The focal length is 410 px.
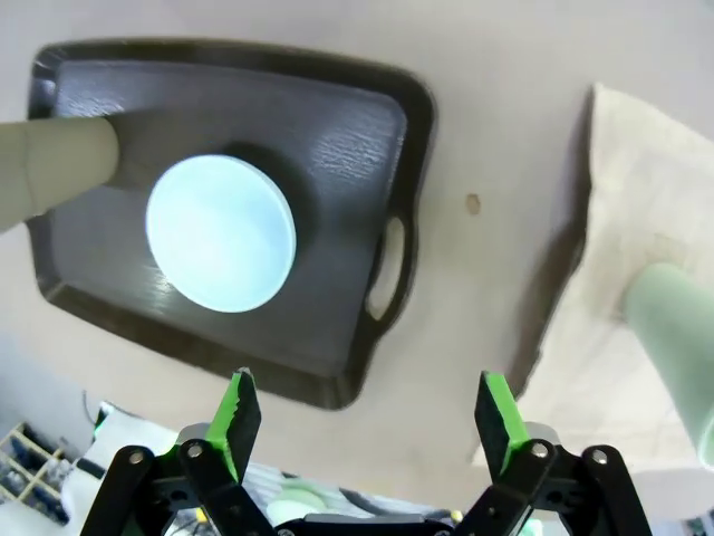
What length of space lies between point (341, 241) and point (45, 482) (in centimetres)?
319.8

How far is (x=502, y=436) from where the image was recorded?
10.6 centimetres

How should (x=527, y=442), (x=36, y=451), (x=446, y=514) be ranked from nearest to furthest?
(x=527, y=442), (x=446, y=514), (x=36, y=451)

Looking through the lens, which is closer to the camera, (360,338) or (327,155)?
(327,155)

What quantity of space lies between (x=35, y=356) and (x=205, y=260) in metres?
0.446

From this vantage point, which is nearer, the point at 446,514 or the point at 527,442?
the point at 527,442

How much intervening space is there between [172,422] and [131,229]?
0.253 metres

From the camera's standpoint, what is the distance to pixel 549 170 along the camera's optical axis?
269mm

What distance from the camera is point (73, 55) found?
271 millimetres

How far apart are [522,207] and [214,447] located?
0.263 meters

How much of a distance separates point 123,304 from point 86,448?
2571 millimetres

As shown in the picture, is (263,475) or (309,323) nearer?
(309,323)

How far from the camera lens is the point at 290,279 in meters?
0.333

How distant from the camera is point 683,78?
0.712 feet

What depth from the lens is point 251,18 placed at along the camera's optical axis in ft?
0.837

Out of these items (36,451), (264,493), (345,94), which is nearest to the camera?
(345,94)

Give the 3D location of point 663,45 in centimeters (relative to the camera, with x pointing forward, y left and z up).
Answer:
(21.1, -23.0, 17.6)

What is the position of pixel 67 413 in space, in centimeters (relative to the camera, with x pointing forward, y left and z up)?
(196.1, 185.0, -86.0)

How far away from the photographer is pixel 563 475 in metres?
0.089

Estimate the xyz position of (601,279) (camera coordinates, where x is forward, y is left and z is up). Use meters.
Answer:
(0.283, -0.189, -0.003)

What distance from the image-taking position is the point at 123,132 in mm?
300

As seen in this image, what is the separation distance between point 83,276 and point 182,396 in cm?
17.8

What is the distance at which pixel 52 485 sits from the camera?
6.597ft
